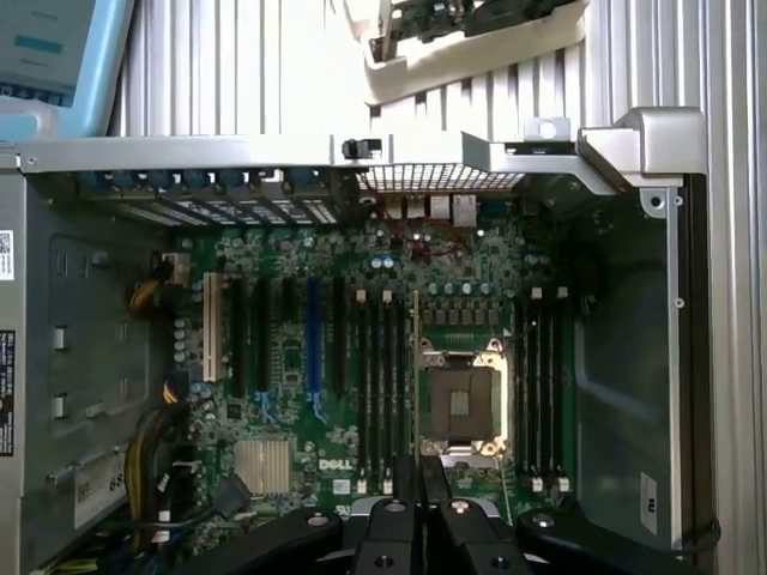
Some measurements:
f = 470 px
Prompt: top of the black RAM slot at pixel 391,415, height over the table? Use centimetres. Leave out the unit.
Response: 2.0

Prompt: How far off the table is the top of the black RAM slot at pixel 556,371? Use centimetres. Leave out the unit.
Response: 2.2

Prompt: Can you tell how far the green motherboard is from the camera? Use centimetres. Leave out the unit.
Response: 37.7

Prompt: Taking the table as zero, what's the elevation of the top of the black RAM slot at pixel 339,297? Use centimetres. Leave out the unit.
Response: 2.2

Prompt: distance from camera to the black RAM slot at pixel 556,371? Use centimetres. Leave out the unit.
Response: 37.6

